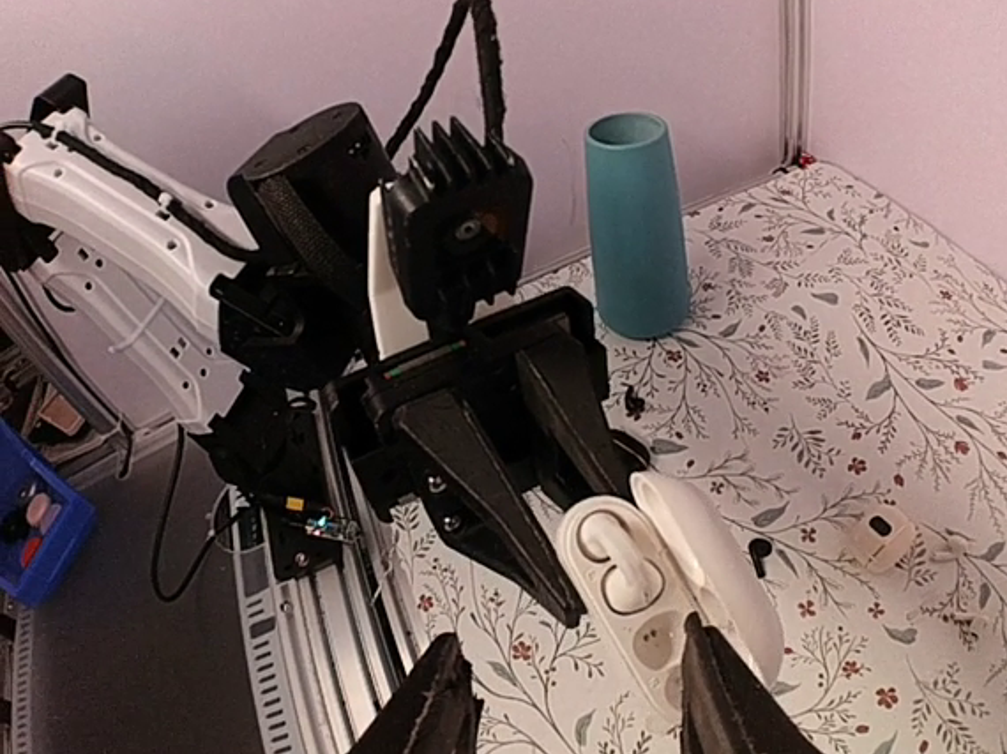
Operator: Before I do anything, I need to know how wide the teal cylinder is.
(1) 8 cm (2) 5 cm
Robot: 1
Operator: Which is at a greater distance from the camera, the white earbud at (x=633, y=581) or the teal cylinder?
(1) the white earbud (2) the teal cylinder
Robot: 2
